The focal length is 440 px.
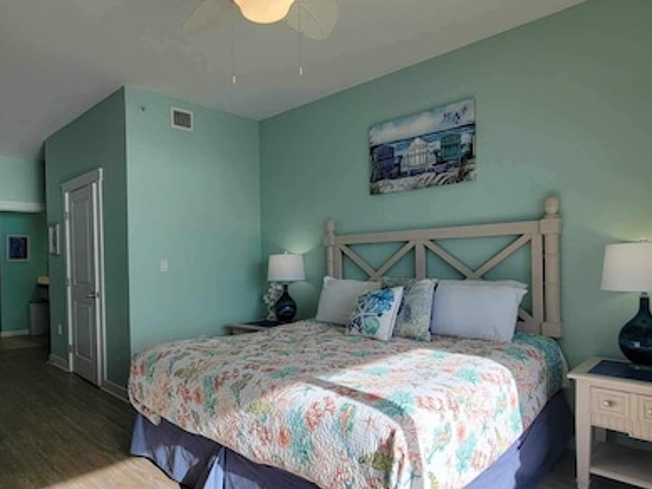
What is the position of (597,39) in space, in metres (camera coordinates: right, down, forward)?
(1.61, -1.23, 2.96)

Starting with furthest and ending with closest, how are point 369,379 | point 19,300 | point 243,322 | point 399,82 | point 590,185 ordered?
point 19,300 > point 243,322 > point 399,82 > point 590,185 > point 369,379

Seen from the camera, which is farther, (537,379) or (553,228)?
(553,228)

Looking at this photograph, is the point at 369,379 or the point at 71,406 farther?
the point at 71,406

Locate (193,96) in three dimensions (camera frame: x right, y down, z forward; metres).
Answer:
(-1.28, -1.39, 4.06)

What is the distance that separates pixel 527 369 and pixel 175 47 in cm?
305

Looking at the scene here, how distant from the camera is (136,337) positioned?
11.9 feet

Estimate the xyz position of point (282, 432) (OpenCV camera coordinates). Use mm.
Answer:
(-185, 763, 1706)

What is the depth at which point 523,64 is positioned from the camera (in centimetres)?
321

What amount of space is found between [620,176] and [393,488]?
7.88 ft

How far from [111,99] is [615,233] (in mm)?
4035

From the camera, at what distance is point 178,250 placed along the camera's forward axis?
400 centimetres

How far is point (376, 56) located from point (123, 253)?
267cm

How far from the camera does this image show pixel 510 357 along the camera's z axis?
8.16 feet

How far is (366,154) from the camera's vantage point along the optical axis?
3989mm

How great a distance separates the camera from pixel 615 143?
2.89 meters

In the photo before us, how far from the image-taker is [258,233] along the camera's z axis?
4.83 m

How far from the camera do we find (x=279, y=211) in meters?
4.66

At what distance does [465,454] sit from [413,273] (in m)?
2.07

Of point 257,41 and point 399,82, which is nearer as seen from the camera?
point 257,41

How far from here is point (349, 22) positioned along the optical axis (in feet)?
9.64

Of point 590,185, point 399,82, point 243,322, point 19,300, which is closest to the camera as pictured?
point 590,185

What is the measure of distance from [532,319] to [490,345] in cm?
56
